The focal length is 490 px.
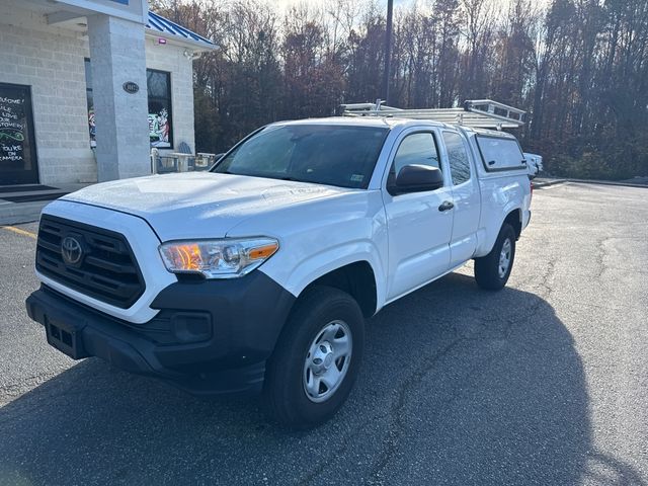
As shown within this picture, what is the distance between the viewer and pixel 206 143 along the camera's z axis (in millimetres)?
23969

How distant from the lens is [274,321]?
2551 mm

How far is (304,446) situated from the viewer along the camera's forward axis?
113 inches

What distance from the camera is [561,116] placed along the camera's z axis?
110ft

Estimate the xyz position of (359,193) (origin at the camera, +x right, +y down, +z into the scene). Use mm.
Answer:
(243, -333, 3330)

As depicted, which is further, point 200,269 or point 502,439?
point 502,439

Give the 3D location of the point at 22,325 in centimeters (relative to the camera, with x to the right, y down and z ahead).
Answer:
(-263, 72, 430)

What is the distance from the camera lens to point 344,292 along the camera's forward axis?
321 centimetres

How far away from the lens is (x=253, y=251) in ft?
8.28

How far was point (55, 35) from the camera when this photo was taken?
11.9 m

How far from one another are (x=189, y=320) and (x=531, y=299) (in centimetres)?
456

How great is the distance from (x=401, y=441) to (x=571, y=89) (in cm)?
3665

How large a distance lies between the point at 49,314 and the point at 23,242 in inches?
196

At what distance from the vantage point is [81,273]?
2.79 m

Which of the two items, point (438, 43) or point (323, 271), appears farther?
point (438, 43)

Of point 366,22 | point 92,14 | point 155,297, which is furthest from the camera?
point 366,22

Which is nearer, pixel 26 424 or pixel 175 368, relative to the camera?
pixel 175 368

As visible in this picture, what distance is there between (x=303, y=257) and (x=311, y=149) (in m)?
1.57

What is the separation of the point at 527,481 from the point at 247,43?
2981 centimetres

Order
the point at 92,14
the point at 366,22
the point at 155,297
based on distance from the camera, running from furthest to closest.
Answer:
1. the point at 366,22
2. the point at 92,14
3. the point at 155,297

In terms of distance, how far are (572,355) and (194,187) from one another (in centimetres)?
342

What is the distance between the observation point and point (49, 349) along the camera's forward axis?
3.90 m

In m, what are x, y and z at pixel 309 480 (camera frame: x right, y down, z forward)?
(-0.08, 1.25, 2.58)
